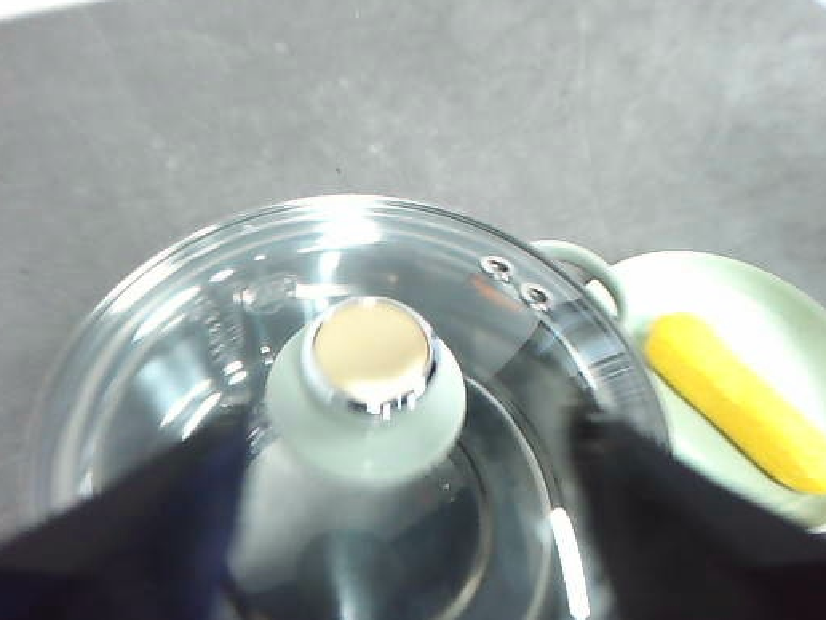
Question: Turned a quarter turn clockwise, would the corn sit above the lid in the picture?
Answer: no

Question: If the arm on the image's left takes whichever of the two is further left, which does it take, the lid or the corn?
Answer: the lid

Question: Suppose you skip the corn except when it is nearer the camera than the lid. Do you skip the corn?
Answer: yes

